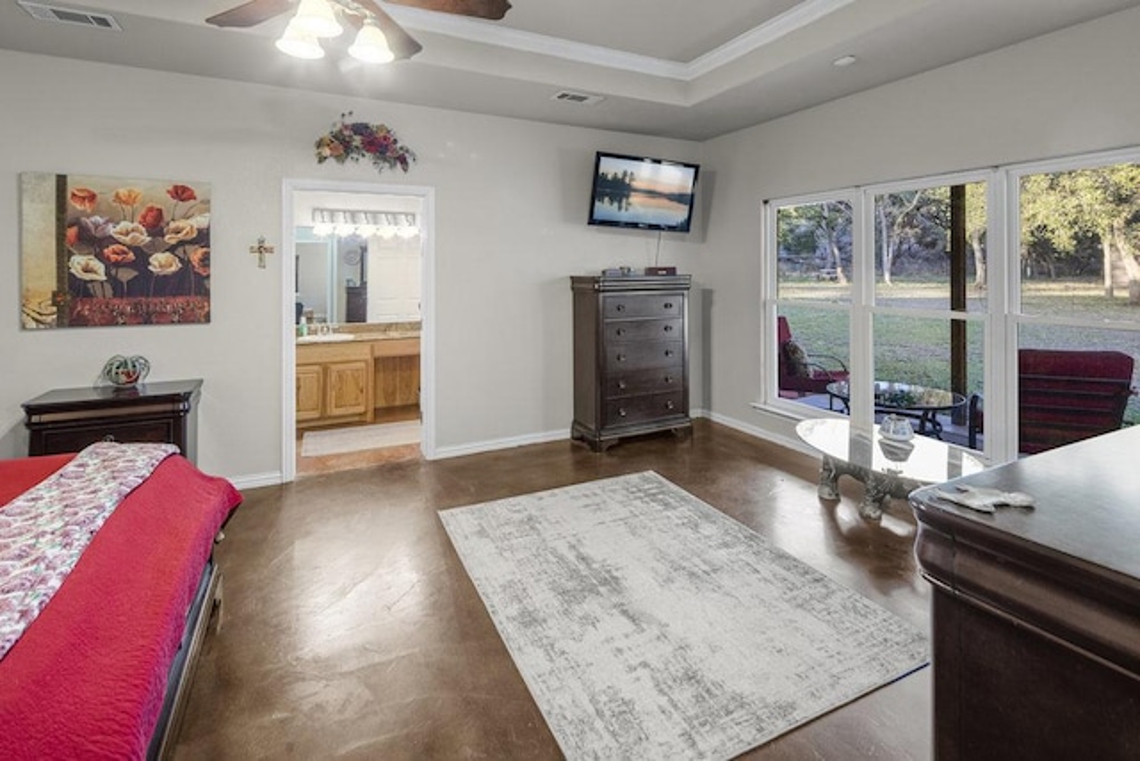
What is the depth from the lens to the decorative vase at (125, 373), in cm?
363.3
